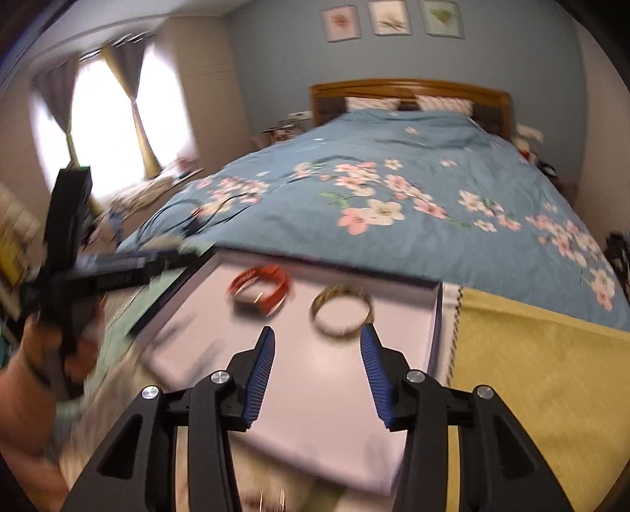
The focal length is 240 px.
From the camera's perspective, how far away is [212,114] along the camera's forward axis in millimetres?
2008

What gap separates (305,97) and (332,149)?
1.707 meters

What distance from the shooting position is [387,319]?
0.741ft

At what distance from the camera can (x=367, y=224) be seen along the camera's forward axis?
47.2 cm

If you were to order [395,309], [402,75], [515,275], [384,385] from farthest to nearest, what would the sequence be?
1. [402,75]
2. [515,275]
3. [395,309]
4. [384,385]

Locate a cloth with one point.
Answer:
[532,386]

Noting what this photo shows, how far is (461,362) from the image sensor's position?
17.5 cm

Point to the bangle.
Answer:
[342,315]

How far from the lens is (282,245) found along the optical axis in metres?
0.484

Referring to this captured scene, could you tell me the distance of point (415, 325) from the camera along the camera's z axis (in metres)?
0.215

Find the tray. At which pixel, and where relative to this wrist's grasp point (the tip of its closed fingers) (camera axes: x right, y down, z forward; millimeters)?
(434,338), offset (98, 19, 51)

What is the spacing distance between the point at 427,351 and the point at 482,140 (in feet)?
5.364

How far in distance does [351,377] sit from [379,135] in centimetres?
125.3

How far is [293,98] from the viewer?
2049 millimetres

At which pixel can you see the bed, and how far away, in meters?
[393, 173], 0.702 meters

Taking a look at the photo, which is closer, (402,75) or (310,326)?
(310,326)

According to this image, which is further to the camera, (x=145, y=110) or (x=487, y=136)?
(x=145, y=110)

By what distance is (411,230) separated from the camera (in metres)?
0.450

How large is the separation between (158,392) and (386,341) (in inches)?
7.46

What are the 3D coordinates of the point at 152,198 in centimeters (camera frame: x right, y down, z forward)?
(-148.8, -67.7, 175.6)

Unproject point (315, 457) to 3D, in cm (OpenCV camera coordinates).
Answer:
(-0.1, 13.5, 13.9)
